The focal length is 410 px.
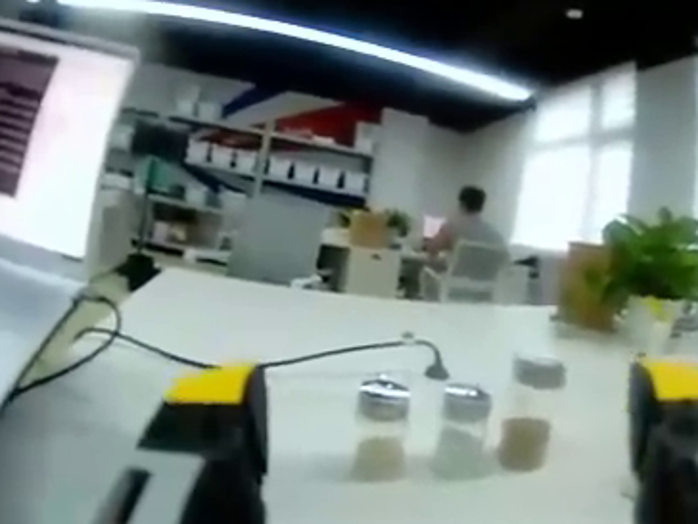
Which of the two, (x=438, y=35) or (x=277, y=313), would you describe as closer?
(x=277, y=313)

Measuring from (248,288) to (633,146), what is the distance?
3.061m

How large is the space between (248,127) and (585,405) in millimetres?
5092

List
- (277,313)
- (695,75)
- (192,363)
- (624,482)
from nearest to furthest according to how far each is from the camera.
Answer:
(624,482) → (192,363) → (277,313) → (695,75)

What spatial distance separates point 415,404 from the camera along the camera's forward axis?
518 mm

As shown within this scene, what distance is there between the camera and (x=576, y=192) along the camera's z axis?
322.1 cm

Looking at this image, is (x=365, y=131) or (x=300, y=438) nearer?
(x=300, y=438)

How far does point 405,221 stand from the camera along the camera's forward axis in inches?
136.43

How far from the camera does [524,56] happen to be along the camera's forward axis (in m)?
3.216

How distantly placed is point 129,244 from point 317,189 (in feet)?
8.113

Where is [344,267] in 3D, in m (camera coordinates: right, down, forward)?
(-0.038, 0.045, 3.129)

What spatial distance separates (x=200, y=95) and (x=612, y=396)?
554.9 centimetres

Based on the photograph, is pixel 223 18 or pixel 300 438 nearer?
pixel 300 438

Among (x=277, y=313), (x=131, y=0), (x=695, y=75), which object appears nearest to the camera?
(x=277, y=313)

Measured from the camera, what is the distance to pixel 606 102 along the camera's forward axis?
2806 millimetres

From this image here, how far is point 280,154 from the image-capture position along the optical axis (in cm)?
502.1

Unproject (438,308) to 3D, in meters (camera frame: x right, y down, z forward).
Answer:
(0.261, 0.140, 1.175)

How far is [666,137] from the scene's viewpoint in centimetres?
216.1

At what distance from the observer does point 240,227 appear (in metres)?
1.994

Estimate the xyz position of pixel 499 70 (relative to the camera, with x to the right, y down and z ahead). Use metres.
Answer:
(1.528, -2.009, 3.640)

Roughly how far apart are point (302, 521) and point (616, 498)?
281 mm

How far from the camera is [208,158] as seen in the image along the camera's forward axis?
4914 millimetres

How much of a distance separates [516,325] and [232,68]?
513.6 centimetres
